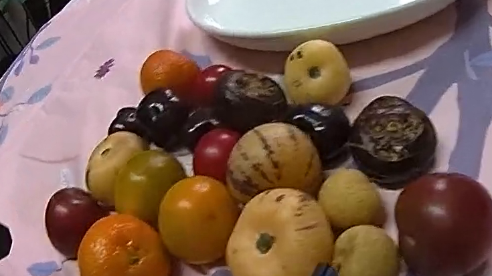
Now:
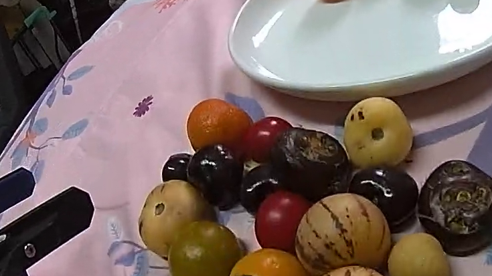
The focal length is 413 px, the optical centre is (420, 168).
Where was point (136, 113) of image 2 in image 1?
[97, 75]
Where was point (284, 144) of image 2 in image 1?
[225, 83]
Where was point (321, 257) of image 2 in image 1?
[249, 180]
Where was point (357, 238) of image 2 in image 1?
[284, 159]
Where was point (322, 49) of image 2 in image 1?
[274, 8]
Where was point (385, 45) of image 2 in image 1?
[335, 4]
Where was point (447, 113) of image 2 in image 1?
[388, 62]
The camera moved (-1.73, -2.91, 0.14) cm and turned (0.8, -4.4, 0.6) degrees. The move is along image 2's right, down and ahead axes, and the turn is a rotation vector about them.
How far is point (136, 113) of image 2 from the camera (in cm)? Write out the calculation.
Match in image 1: (97, 75)
Lens distortion: too large to triangulate
Estimated depth ~ 31.3 cm
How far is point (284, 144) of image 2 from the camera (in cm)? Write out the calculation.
Match in image 1: (225, 83)
Lens distortion: too large to triangulate
Estimated depth ~ 20.5 cm
